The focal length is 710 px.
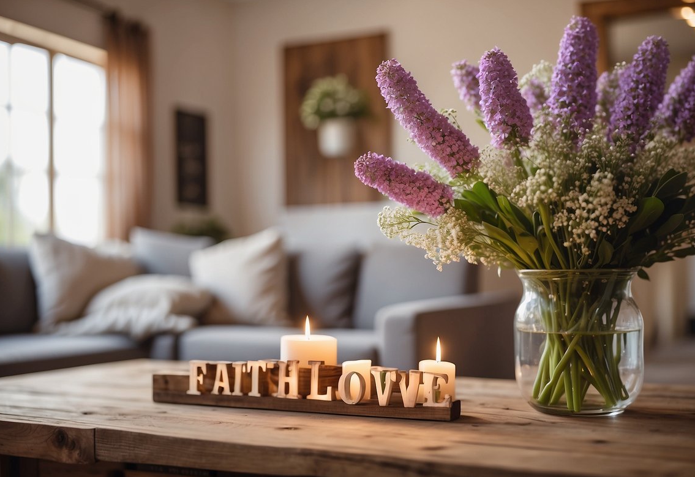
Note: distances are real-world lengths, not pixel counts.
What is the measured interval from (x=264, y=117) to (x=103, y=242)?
165cm

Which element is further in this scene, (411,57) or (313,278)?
(411,57)

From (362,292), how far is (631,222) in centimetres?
231

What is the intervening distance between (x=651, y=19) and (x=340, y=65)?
93.9 inches

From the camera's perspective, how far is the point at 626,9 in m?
4.26

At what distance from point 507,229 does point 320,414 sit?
1.43 ft

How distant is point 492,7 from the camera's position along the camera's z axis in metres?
4.59

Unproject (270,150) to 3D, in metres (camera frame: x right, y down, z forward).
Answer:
(-0.57, -0.65, 5.28)

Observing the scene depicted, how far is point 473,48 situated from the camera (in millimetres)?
4659

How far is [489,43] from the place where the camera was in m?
4.56

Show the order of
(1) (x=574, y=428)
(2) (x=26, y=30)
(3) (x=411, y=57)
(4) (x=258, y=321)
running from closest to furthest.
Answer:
(1) (x=574, y=428) < (4) (x=258, y=321) < (2) (x=26, y=30) < (3) (x=411, y=57)

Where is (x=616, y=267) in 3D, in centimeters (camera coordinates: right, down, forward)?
(42, 5, 110)

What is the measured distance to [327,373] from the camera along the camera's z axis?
123 centimetres

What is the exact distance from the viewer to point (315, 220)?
506cm

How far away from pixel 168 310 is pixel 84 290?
1.58 feet

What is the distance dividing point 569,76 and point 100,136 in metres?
3.78

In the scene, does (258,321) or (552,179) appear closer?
(552,179)

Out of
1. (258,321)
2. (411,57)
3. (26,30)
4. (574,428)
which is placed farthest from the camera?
(411,57)

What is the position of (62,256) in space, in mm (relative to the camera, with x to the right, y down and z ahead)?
(-1273, 80, 3202)

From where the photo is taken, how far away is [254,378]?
4.15 ft

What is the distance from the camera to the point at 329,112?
4800 millimetres

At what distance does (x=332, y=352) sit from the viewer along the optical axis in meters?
1.28

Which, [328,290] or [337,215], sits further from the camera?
[337,215]
